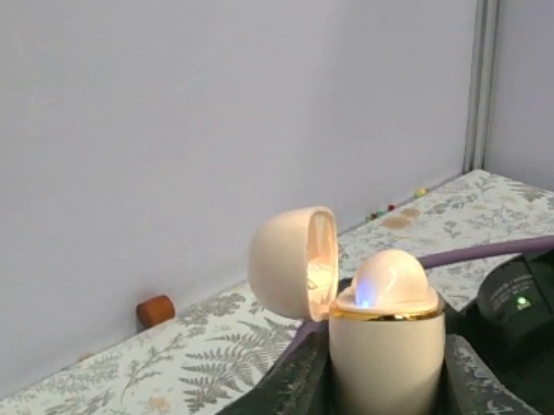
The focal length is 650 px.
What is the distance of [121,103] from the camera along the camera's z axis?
64.7 cm

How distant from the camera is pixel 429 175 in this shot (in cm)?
103.4

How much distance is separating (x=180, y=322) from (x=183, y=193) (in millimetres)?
138

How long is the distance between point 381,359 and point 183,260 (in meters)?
0.647

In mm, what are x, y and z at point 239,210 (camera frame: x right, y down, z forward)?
(-40, 5, 782)

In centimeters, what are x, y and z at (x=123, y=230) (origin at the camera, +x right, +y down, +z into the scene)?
(-14.9, 2.4, 68.5)

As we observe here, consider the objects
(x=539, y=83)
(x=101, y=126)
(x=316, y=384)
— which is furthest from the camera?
(x=539, y=83)

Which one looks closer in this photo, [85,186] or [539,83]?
[85,186]

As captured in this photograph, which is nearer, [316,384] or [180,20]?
[316,384]

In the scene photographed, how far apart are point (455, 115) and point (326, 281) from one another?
966 millimetres

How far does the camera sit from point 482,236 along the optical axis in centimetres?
85.3

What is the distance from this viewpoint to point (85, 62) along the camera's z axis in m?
0.615

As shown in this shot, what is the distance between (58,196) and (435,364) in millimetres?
565

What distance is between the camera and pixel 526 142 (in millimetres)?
1020

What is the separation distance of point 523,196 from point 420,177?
16.4cm

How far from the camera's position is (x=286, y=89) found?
2.554 feet

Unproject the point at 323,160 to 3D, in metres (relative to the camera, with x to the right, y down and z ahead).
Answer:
(0.063, -0.060, 0.853)

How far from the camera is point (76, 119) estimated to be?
0.625 m

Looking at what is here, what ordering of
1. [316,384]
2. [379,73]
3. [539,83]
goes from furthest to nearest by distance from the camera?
1. [539,83]
2. [379,73]
3. [316,384]

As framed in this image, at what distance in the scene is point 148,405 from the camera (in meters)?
0.603

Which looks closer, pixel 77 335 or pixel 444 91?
pixel 77 335

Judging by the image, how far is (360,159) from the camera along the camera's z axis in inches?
35.57

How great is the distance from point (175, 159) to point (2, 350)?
0.244 meters
